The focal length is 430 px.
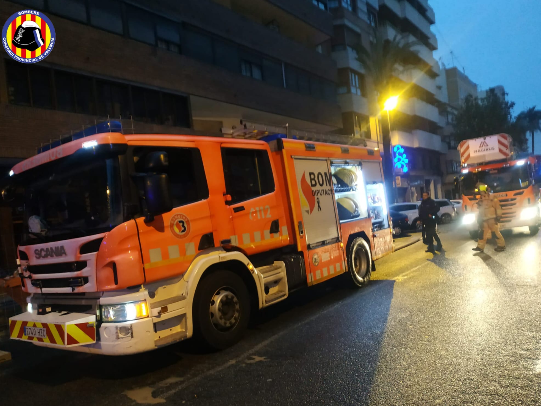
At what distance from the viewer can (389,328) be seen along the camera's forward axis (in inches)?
216

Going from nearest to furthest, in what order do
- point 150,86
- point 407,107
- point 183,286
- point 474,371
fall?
point 474,371 → point 183,286 → point 150,86 → point 407,107

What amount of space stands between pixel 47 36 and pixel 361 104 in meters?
21.1

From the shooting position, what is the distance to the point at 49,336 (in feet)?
15.0

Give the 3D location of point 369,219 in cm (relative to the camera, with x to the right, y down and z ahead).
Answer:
(207, 34, 897)

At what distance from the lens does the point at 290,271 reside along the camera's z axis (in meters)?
6.37

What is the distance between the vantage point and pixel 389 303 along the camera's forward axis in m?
6.82

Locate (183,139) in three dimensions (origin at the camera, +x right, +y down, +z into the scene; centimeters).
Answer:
(-106, -77, 523)

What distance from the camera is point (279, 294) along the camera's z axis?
20.2ft

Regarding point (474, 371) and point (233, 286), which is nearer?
point (474, 371)

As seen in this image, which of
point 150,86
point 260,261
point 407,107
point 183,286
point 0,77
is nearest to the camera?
point 183,286

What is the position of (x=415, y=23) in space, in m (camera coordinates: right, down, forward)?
(13.27, -16.48, 39.48)

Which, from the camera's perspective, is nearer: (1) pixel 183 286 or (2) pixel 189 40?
(1) pixel 183 286

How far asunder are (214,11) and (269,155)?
13.8m

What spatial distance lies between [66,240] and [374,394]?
3433 mm

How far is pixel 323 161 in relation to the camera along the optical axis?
765 centimetres

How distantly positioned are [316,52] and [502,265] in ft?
61.9

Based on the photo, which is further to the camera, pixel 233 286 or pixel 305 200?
pixel 305 200

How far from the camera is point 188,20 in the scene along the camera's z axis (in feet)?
55.6

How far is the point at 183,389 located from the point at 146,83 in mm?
13130

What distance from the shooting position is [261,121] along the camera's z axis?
2155 cm

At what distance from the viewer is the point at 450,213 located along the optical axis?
954 inches

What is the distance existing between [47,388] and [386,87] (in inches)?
866
